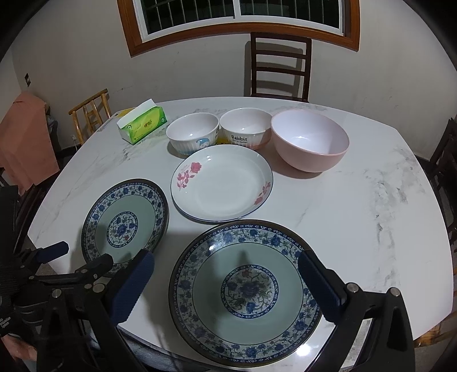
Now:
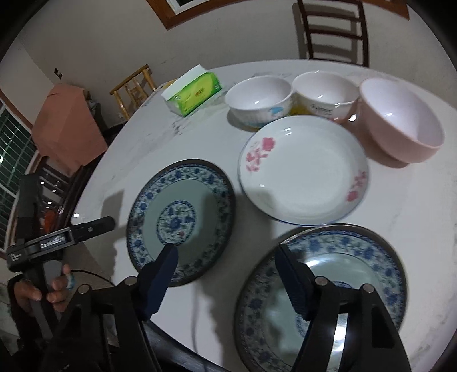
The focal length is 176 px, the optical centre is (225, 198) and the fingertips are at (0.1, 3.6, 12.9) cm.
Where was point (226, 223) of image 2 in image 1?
[160, 225]
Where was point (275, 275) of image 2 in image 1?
[198, 261]
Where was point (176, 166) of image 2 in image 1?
[124, 184]
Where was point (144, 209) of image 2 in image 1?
[96, 219]
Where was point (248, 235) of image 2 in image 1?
[178, 234]
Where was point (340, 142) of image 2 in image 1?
[252, 163]
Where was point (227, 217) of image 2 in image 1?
[161, 220]
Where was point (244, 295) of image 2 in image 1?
[175, 277]
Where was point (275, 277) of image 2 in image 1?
[199, 263]
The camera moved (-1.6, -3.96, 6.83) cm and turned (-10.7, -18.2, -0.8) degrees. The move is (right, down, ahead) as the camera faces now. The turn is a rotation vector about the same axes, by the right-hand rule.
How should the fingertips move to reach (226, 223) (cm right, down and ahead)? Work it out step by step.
Match in image 1: (160, 225)
Lens distortion: small
Without the rotation = (160, 225) rotated by (10.7, 18.2, 0.8) degrees = (219, 191)
Shift in y = 191 − 223 = -32 px
Pixels from centre = 191 − 198 = -7 px
Depth = (focal length × move down − pixels from centre × move ahead) / shift = (176 × (-3.96) − (-7) × 6.83) / (-32) = (-696.96 − (-47.81)) / (-32) = -649.15 / (-32) = 20.3 cm
Right of the camera = (x − centre x) × depth / focal length = (226 − 225) × 20.3 / 176 = 0.1 cm
Down from the camera = (y − centre y) × depth / focal length = (223 − 198) × 20.3 / 176 = 2.9 cm
From the fingertips = (right, down, depth) − fingertips = (0.1, 2.9, 20.3) − (0.1, 3.6, 12.9) = (0.0, -0.7, 7.4) cm
Would the fingertips close on that exact spot? no
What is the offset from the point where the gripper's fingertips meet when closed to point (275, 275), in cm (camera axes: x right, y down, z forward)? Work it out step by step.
Match in image 1: (198, 261)
Lens distortion: too large to triangulate
Estimated depth ≈ 16.6 cm
Right of the camera ≈ 5.2 cm
Down from the camera ≈ 8.0 cm
From the fingertips = (right, down, depth) − fingertips = (5.2, 8.0, 16.6) − (0.1, 3.6, 12.9) = (5.1, 4.4, 3.7) cm
Would the fingertips close on that exact spot? no
